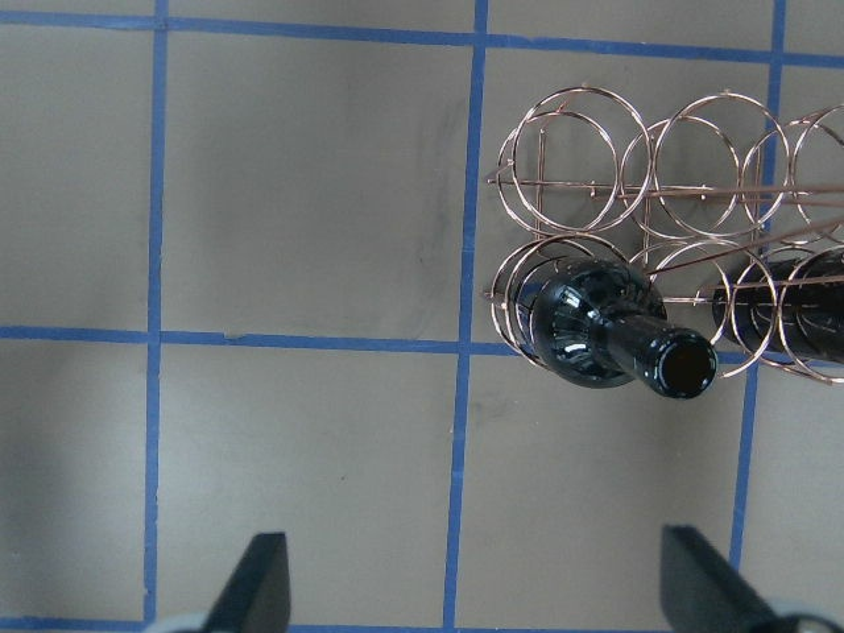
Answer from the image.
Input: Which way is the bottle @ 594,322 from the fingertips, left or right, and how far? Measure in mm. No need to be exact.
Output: right by 71mm
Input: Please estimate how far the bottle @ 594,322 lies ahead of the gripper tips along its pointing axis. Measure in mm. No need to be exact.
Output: 151mm
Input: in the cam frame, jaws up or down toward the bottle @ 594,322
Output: up
